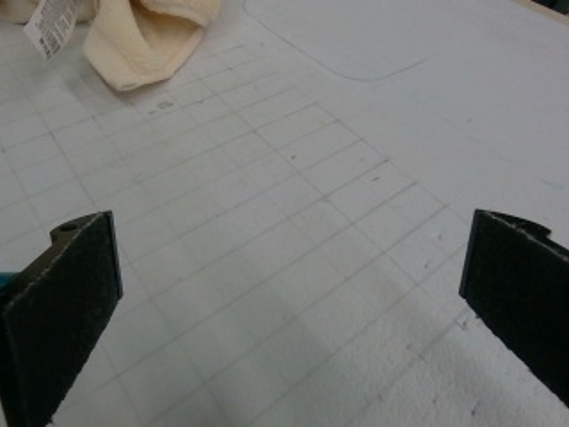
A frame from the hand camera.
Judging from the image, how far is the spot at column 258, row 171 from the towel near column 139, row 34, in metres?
0.13 m

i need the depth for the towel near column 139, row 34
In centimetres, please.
24 cm

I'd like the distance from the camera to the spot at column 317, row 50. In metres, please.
0.28 m

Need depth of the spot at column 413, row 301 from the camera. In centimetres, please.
17 cm

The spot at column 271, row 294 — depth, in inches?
6 in

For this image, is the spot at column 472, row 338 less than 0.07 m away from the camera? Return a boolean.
false

